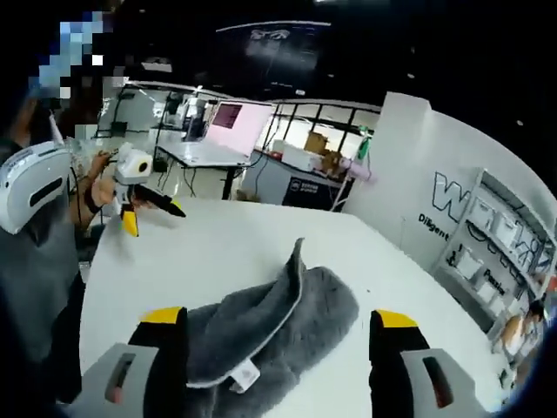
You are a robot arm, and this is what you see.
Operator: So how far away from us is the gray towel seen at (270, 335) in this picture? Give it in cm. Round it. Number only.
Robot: 18
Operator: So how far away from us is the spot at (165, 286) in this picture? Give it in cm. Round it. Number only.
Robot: 24
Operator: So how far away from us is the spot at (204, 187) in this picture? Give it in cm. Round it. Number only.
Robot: 282
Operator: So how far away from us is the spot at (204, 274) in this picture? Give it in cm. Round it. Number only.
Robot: 30
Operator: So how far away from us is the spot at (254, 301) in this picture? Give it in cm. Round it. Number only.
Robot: 23
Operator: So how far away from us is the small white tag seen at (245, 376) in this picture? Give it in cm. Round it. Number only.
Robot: 13
